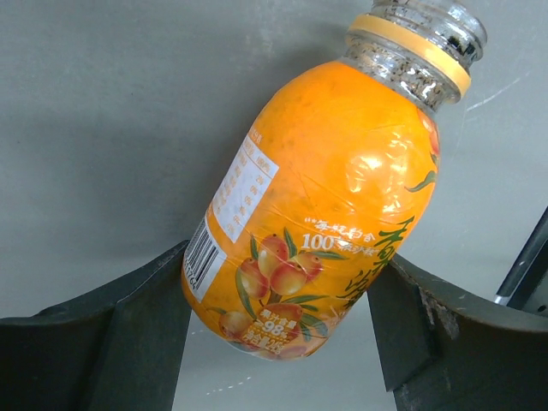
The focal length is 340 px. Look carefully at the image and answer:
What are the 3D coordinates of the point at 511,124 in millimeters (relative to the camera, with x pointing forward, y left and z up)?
(160, -113, 39)

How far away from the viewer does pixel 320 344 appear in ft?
0.369

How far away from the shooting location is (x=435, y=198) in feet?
0.557

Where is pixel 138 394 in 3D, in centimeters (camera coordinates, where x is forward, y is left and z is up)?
(8.7, 3.7, -5.0)

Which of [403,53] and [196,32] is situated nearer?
[403,53]

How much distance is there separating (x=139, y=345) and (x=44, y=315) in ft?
0.083

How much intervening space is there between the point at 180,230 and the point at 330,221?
0.084 m

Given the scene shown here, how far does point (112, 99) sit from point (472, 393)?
0.136 metres

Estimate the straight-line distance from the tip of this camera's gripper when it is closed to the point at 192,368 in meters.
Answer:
0.096

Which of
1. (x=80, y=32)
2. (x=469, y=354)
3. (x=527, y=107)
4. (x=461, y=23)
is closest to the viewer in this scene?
(x=469, y=354)

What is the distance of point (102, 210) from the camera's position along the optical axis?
0.137 meters

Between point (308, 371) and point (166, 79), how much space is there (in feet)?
0.606

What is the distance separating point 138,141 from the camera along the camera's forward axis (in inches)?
5.06

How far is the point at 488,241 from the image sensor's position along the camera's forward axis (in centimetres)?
19.2

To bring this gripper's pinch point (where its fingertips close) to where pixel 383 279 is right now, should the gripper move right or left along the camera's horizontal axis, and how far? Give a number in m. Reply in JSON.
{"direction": "right", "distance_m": 0.036}

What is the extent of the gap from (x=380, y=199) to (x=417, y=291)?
2.8 cm

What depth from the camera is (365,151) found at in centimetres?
8.3

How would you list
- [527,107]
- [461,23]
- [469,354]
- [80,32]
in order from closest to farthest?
[469,354]
[461,23]
[80,32]
[527,107]

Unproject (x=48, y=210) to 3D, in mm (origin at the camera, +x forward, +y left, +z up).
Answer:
(133, 92, -2)

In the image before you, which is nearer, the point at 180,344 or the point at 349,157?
the point at 349,157

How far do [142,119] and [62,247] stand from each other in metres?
0.066

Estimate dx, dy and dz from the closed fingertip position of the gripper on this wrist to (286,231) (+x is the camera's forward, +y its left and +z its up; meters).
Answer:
(-0.059, -0.001, 0.012)

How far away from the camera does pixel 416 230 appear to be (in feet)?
0.580

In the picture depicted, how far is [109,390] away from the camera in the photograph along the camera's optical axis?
2.90 inches

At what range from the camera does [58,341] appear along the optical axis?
0.056 metres

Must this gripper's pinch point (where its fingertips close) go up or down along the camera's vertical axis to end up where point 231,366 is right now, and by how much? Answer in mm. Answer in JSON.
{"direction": "down", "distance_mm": 74}

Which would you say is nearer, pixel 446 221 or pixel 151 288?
pixel 151 288
